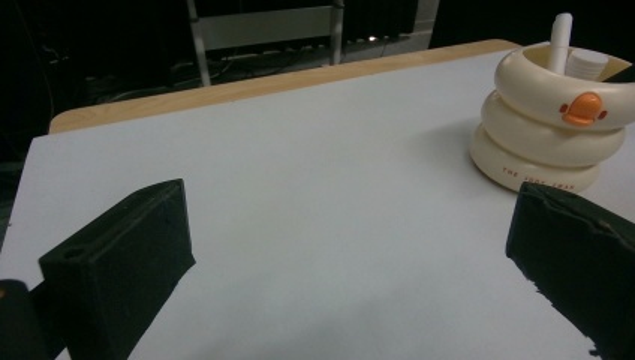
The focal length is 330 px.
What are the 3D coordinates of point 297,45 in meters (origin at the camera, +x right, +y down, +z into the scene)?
(-0.135, -0.887, 2.136)

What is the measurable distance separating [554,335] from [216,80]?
1.928 metres

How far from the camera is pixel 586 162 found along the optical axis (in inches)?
9.30

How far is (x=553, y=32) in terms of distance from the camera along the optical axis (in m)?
0.265

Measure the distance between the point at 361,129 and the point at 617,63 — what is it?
212mm

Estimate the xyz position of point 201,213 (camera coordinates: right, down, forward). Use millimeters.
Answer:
(-88, 25, 247)

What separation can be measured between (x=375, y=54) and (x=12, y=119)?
6.489 feet

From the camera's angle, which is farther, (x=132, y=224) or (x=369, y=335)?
(x=369, y=335)

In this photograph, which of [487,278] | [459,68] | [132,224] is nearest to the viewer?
[132,224]

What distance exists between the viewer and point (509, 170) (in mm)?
261

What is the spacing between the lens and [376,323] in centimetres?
18.6

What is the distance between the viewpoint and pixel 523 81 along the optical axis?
23.3 centimetres

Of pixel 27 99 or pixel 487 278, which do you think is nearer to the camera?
pixel 487 278

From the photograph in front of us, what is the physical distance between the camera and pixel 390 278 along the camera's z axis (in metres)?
0.209

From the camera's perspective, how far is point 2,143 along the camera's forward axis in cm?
108.5

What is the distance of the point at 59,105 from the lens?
1.182 m

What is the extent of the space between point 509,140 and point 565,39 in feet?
0.315

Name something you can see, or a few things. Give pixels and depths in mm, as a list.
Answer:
- white-capped tube (586,60): 247 mm
